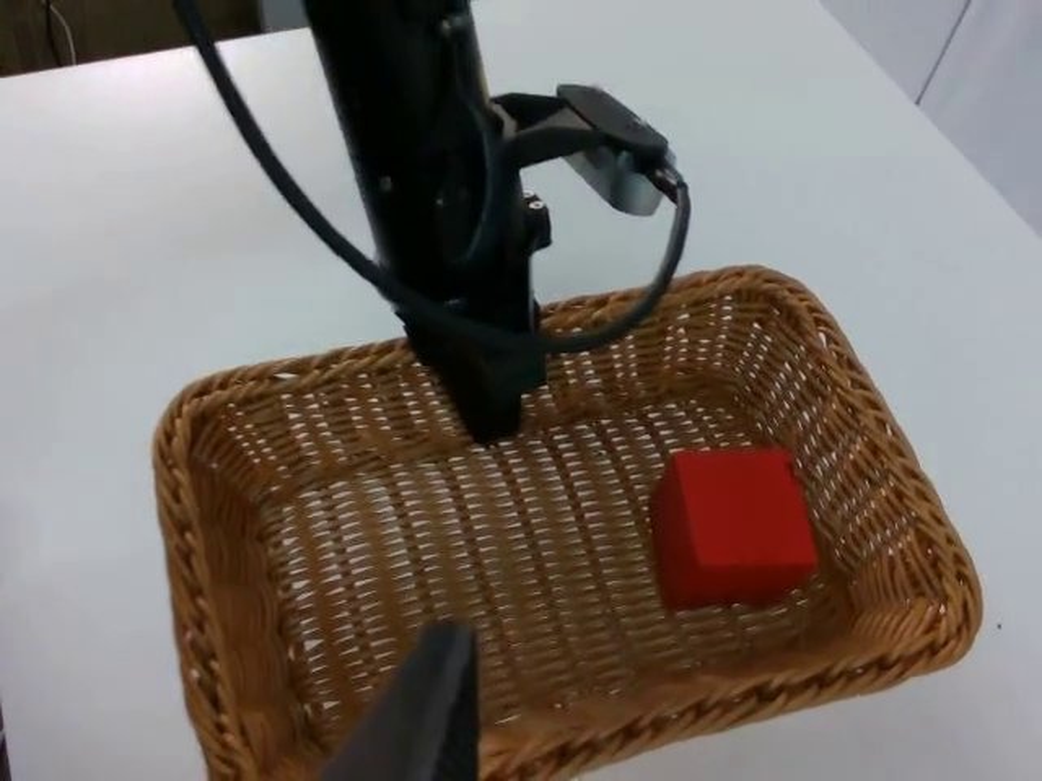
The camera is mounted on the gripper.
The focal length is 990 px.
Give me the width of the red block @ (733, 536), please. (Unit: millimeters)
That'd be about 76 mm.
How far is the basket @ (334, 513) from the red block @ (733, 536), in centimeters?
Looks like 19.8 cm.
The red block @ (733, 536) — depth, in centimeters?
45.4 cm or so.
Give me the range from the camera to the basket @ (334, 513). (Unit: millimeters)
Depth: 505 mm.
